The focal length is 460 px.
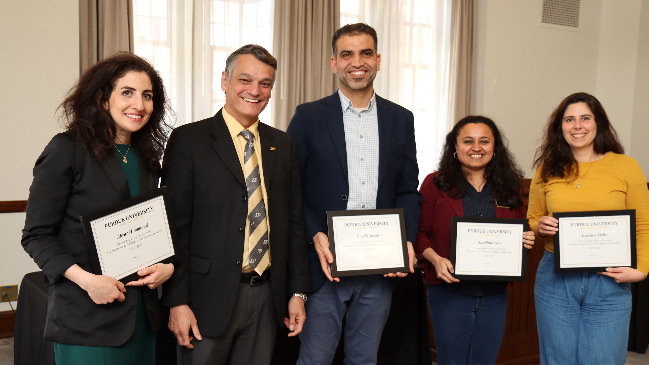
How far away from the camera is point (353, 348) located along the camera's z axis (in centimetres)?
191

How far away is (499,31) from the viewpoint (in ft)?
17.6

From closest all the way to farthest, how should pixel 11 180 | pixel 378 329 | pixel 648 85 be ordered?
pixel 378 329 → pixel 11 180 → pixel 648 85

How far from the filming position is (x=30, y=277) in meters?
2.46

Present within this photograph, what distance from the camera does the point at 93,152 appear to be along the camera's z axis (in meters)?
1.34

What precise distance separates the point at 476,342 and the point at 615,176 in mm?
934

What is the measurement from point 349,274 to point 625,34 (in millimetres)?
5778

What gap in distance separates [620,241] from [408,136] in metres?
0.98

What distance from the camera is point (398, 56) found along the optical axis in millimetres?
5270

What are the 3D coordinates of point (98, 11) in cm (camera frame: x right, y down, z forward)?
(-183, -139, 374)

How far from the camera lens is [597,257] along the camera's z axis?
1.92 m

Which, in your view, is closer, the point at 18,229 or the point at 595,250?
the point at 595,250

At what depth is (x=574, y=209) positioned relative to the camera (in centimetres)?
202

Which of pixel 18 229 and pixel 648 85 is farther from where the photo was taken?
pixel 648 85

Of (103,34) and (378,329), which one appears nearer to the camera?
(378,329)

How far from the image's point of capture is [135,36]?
409cm

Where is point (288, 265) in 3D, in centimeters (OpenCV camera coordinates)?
(-14, 32, 176)

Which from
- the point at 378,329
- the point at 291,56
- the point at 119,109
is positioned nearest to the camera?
the point at 119,109

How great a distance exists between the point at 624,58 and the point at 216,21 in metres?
4.91

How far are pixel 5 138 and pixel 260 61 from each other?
2.67 meters

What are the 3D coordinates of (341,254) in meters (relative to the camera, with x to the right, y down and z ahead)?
(0.06, 0.28, 1.79)

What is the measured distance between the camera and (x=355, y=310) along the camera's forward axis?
1.92 metres

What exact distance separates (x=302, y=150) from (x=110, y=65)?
2.69ft
